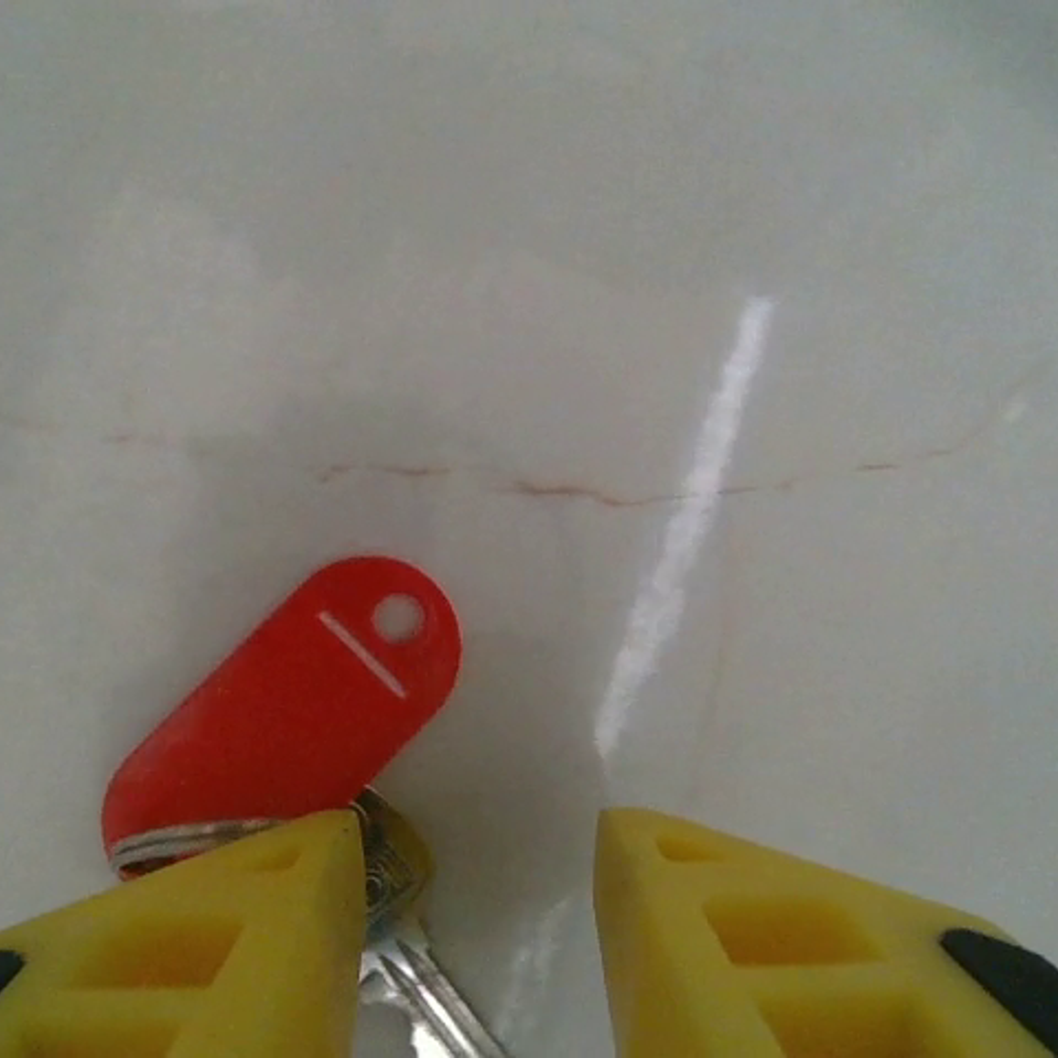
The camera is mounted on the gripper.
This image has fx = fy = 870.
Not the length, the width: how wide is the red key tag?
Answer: 2.1 cm.
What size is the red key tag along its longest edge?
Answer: 3.8 cm.
